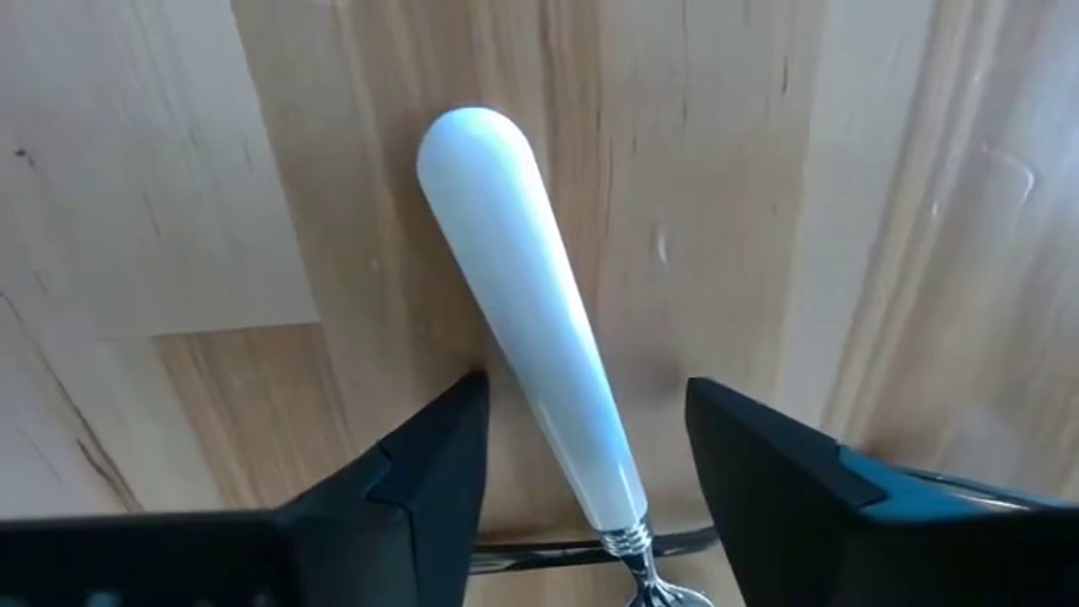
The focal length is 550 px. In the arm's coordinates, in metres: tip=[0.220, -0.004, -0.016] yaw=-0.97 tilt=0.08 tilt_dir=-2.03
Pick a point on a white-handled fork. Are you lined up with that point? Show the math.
White-handled fork: at (525, 321)
Spot straight below the gripper: (602, 398)
Offset right in the picture ≈ -0.015 m
Offset up in the picture ≈ 0.024 m
Picture right, in the arm's axes = (cos(yaw), sin(yaw)) = (cos(-0.97), sin(-0.97)) = (0.565, -0.825)
Picture up, in the arm's axes = (-sin(yaw), cos(yaw)) = (0.825, 0.565)
Move = offset right · picture right + offset up · picture up = -0.015 · (0.565, -0.825) + 0.024 · (0.825, 0.565) = (0.011, 0.026) m
New position = tip + move = (0.220, -0.004) + (0.011, 0.026) = (0.231, 0.022) m
Length of the move = √(0.011² + 0.026²) = 0.028 m
Lined up (within 0.02 m)? 0.028 ≥ 0.02, so no
